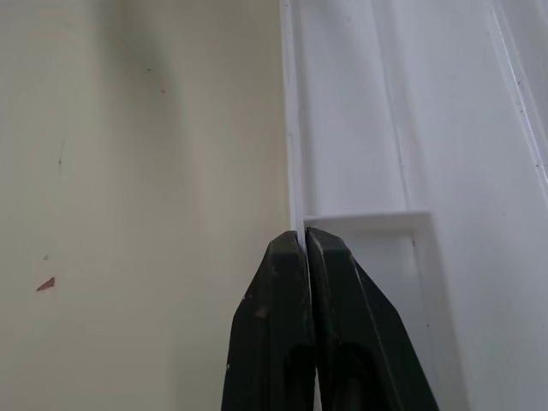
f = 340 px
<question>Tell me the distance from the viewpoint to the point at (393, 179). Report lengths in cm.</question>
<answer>12 centimeters</answer>
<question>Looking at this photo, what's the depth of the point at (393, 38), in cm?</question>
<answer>13 centimeters</answer>
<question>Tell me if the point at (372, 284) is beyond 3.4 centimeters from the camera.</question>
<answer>yep</answer>
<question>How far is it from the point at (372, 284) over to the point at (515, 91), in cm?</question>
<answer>11 centimeters</answer>
